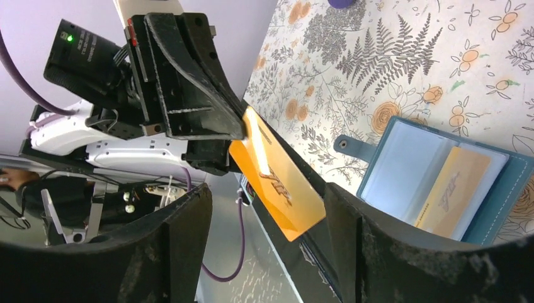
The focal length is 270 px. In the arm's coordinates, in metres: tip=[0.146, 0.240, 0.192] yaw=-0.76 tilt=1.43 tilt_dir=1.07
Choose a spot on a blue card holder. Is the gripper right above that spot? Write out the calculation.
Blue card holder: at (511, 182)
Spot straight below the gripper: (439, 214)
Error right in the image: about 0.058 m
Error up in the image: about 0.009 m
Image right, in the arm's axes = (cos(yaw), sin(yaw)) = (cos(-0.76), sin(-0.76)) = (0.725, -0.689)
Image up, in the arm's axes = (-sin(yaw), cos(yaw)) = (0.689, 0.725)
Move = error right * image right + error up * image up = 0.058 * (0.725, -0.689) + 0.009 * (0.689, 0.725) = (0.048, -0.033) m
New position = tip + move = (0.146, 0.240) + (0.048, -0.033) = (0.194, 0.207) m
Length of the move = sqrt(0.048^2 + (-0.033)^2) = 0.058 m
Lined up (within 0.02 m)? 0.058 >= 0.02, so no
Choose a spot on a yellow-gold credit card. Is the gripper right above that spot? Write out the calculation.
Yellow-gold credit card: at (291, 200)
Spot straight below the gripper: (439, 214)
Error right in the image: about -0.025 m
Error up in the image: about 0.001 m
Image right, in the arm's axes = (cos(yaw), sin(yaw)) = (cos(-0.76), sin(-0.76)) = (0.725, -0.689)
Image up, in the arm's axes = (-sin(yaw), cos(yaw)) = (0.689, 0.725)
Move = error right * image right + error up * image up = -0.025 * (0.725, -0.689) + 0.001 * (0.689, 0.725) = (-0.017, 0.018) m
New position = tip + move = (0.146, 0.240) + (-0.017, 0.018) = (0.129, 0.258) m
Length of the move = sqrt((-0.017)^2 + 0.018^2) = 0.025 m
Lined up (within 0.02 m)? 0.025 >= 0.02, so no
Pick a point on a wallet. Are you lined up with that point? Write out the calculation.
Wallet: at (423, 148)
Spot straight below the gripper: (439, 214)
Error right in the image: about -0.008 m
Error up in the image: about 0.065 m
Image right, in the arm's axes = (cos(yaw), sin(yaw)) = (cos(-0.76), sin(-0.76)) = (0.725, -0.689)
Image up, in the arm's axes = (-sin(yaw), cos(yaw)) = (0.689, 0.725)
Move = error right * image right + error up * image up = -0.008 * (0.725, -0.689) + 0.065 * (0.689, 0.725) = (0.039, 0.053) m
New position = tip + move = (0.146, 0.240) + (0.039, 0.053) = (0.185, 0.293) m
Length of the move = sqrt(0.039^2 + 0.053^2) = 0.066 m
Lined up (within 0.02 m)? 0.066 >= 0.02, so no
